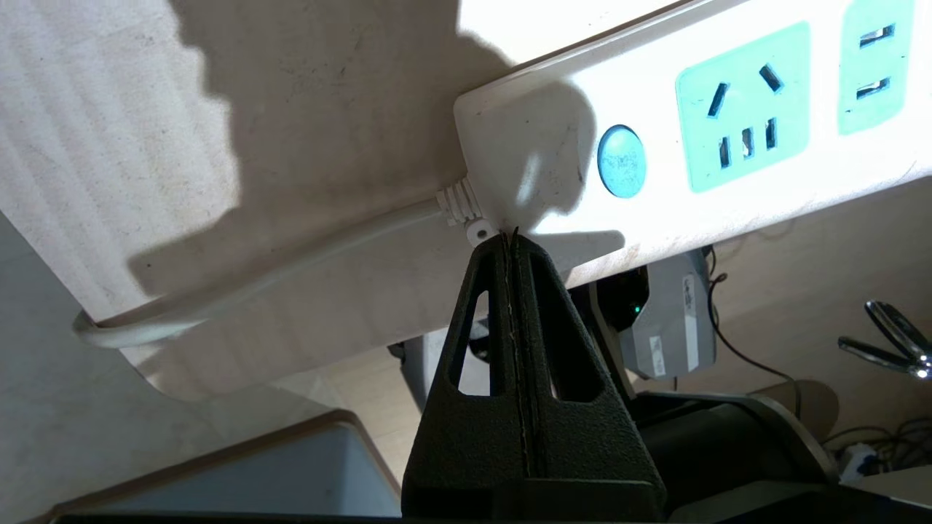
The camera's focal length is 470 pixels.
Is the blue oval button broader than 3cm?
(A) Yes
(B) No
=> (B) No
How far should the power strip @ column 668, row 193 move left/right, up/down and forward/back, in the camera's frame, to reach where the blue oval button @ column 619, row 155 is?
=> Left 1.6cm, then up 0.9cm, then back 0.6cm
